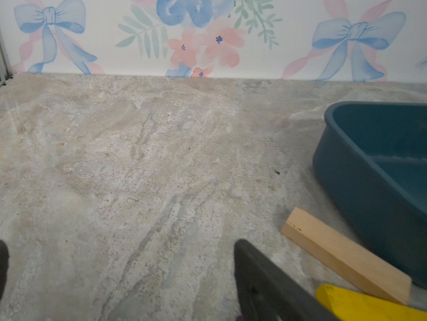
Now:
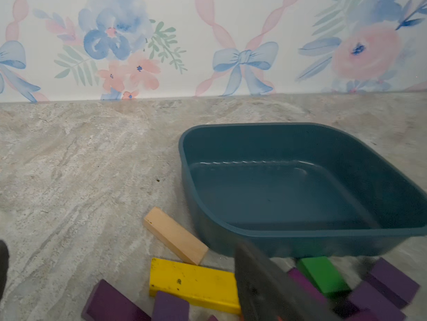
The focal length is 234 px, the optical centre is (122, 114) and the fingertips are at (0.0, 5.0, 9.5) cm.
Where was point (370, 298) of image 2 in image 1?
out of view
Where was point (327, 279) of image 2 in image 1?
out of view
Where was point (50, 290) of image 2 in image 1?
[169, 315]
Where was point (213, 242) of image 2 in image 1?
[416, 269]
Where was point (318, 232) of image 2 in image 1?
out of view
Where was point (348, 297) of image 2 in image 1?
out of view
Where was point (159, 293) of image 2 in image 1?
out of view
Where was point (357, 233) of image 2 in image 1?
out of view
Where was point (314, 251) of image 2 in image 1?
out of view
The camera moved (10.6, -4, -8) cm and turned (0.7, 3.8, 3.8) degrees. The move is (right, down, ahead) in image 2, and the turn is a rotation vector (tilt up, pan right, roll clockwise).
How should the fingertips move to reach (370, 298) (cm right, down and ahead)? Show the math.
In image 1: out of view, so can't triangulate
Depth ≈ 20.5 cm
Right of the camera ≈ 21.8 cm
Down from the camera ≈ 15.1 cm
From the fingertips = (right, down, depth) - fingertips = (21.8, 15.1, 20.5) - (0.0, 5.0, 9.5) = (21.8, 10.1, 11.0) cm
Is that point where the fingertips would close? no
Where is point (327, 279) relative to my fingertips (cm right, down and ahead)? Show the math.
In image 1: out of view, so can't triangulate
Depth ≈ 22.8 cm
Right of the camera ≈ 20.1 cm
Down from the camera ≈ 15.0 cm
From the fingertips = (right, down, depth) - fingertips = (20.1, 15.0, 22.8) - (0.0, 5.0, 9.5) = (20.1, 10.0, 13.3) cm
Is that point where the fingertips would close? no
